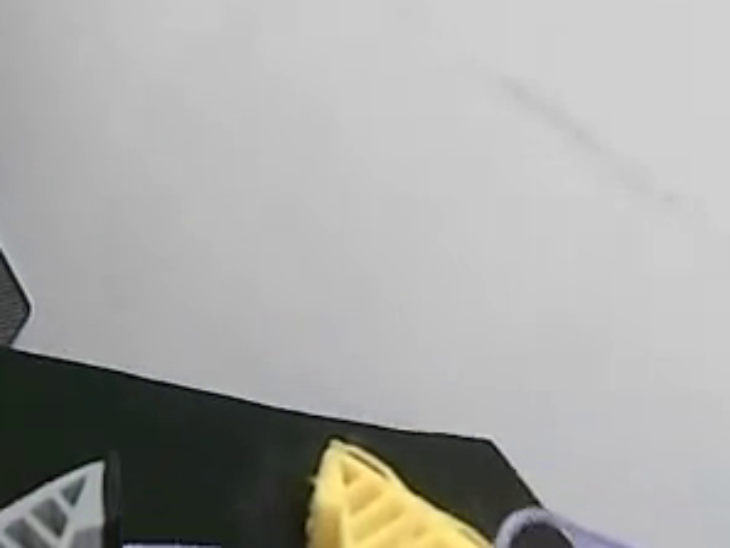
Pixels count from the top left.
1. Estimate, in the real 3D scene, the distance from the point at column 487, row 224 to the point at column 229, row 256.
267 mm
2. how far is the point at column 20, row 114 from the point at column 249, row 377 in real life
486 mm
3. what depth is the point at column 468, row 303 at
850 mm
4. The point at column 87, row 121 further away than the point at column 487, row 224?
yes
